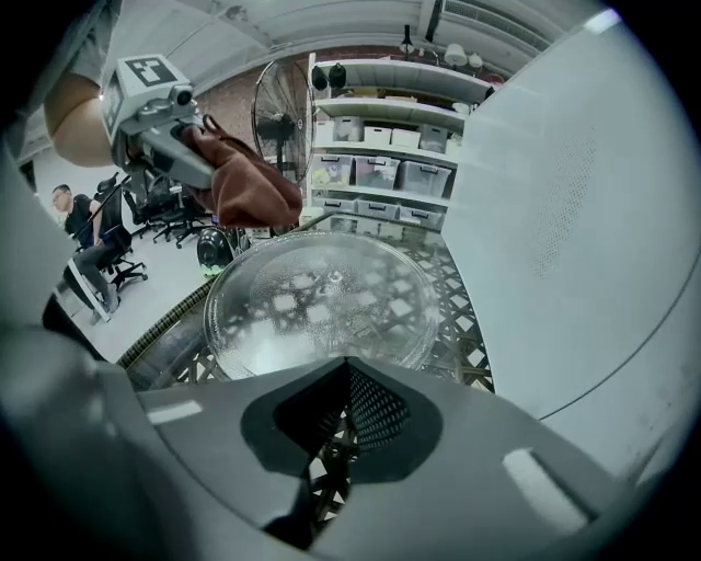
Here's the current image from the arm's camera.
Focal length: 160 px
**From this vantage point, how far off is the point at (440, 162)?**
roughly 4.3 feet

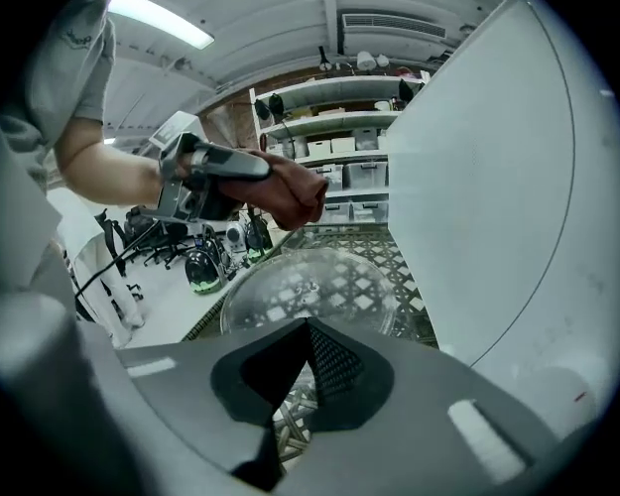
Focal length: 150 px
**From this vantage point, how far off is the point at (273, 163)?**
roughly 0.6 feet

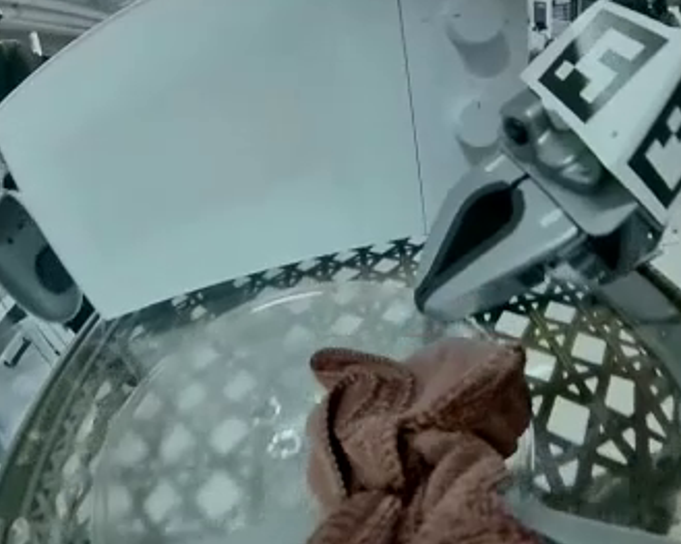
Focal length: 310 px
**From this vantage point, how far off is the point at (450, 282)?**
roughly 0.6 feet

